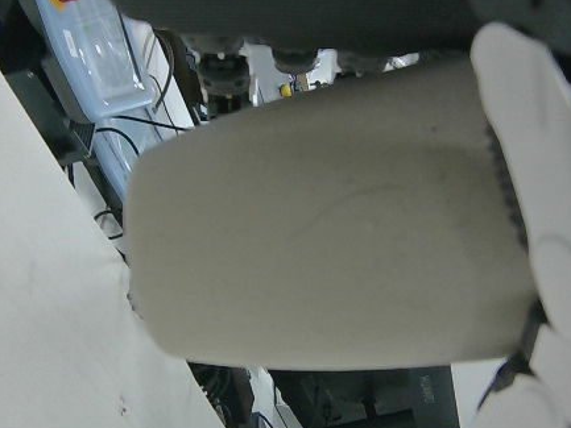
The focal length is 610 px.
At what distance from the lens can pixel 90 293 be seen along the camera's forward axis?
1.818 ft

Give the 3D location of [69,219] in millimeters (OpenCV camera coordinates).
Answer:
(-192, 5, 544)

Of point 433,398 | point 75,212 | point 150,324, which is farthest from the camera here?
point 433,398

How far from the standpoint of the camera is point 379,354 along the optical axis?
113mm

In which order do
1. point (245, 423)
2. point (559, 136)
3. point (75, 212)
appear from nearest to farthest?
point (559, 136)
point (75, 212)
point (245, 423)

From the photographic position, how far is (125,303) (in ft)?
2.031

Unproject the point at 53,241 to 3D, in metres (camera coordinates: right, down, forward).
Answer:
(-0.193, 0.023, 0.509)

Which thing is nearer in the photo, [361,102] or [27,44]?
[361,102]

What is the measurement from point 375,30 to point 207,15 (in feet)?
0.083

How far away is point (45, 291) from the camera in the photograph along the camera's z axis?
19.04 inches

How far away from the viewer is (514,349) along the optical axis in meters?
0.108

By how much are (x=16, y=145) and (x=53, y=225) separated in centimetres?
7.3

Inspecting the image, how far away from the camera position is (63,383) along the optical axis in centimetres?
48.2

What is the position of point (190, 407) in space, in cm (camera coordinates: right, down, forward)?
(-11.4, 23.3, 73.8)

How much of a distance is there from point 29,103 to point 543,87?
0.599 metres

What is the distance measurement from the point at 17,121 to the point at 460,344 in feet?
1.537

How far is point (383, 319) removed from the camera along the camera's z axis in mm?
108

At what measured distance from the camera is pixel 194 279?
0.121m

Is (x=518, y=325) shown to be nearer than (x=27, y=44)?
Yes

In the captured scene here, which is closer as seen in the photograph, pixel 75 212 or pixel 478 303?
pixel 478 303

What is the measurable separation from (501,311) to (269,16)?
0.202 feet

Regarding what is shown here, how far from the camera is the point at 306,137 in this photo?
0.114 meters
